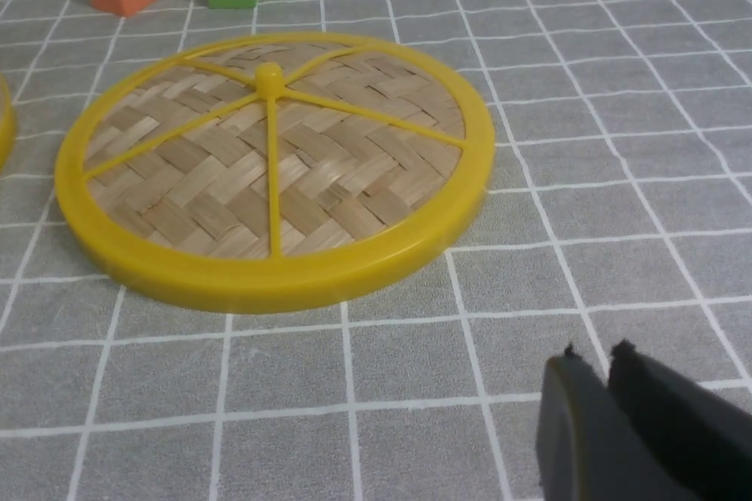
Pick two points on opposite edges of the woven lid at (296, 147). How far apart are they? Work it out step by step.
Real size ≈ 19.1 cm
Opposite edges: (85, 163), (464, 136)
Size in the image = sqrt((464 - 85)^2 + (163 - 136)^2) = 380 px
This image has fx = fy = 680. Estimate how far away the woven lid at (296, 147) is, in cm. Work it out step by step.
Depth = focal length * real size / size in the image = 680 * 19.1 / 380 = 34.2 cm
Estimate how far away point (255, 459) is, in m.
0.24
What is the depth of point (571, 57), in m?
0.43
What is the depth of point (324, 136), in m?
0.33
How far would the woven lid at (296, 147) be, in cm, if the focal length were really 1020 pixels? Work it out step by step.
Depth = focal length * real size / size in the image = 1020 * 19.1 / 380 = 51.3 cm
